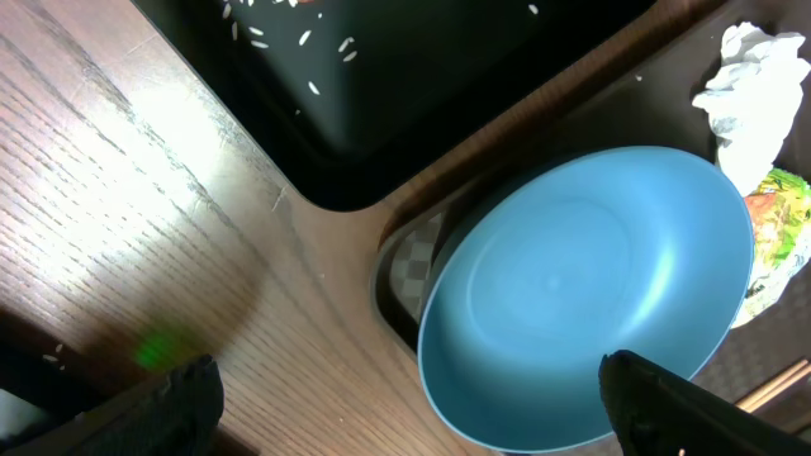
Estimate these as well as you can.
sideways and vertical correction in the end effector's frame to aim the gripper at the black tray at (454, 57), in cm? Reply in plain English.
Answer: To center the black tray at (454, 57) on the tool axis, the gripper moves 2.2 cm right and 5.9 cm up.
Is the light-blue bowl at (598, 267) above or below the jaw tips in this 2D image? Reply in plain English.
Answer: In the 2D image, the light-blue bowl at (598, 267) is above the jaw tips.
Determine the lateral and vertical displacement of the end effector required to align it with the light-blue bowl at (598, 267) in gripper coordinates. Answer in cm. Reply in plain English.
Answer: The alignment correction needed for the light-blue bowl at (598, 267) in the end effector's frame is 12.5 cm right and 7.0 cm down.
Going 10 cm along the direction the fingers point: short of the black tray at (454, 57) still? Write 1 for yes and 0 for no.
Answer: 1
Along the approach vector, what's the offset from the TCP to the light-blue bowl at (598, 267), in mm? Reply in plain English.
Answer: The fingertips would draw level with the light-blue bowl at (598, 267) after a forward move of 161 mm.
